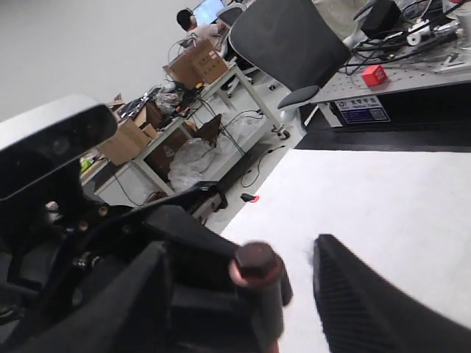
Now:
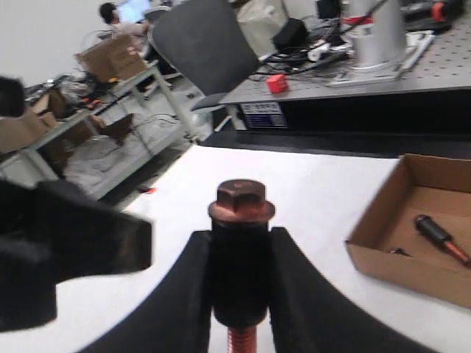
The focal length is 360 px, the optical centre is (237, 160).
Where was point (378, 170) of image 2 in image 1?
out of view
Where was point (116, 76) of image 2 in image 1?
[202, 81]
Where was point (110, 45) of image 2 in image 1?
[192, 52]
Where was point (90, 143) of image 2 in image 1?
[187, 147]
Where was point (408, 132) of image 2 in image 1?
out of view
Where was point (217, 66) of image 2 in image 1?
[299, 57]
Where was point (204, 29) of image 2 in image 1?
[283, 22]
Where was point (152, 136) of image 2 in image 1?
[241, 134]
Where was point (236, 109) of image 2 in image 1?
[329, 106]
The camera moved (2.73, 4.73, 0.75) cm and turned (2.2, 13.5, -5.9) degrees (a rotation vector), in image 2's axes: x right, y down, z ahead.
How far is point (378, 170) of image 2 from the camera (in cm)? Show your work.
Match in image 1: out of view, so can't triangulate
Estimated depth ≈ 55.5 cm
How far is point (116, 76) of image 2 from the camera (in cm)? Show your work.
Match in image 1: (202, 81)
Lens distortion: small
Corrected for the turn = (202, 81) rotated by (-2.2, -13.5, 5.9) degrees = (122, 84)
Parallax in y = 84 − 76 = 8 px, too small to triangulate
Estimated depth ≈ 243.8 cm
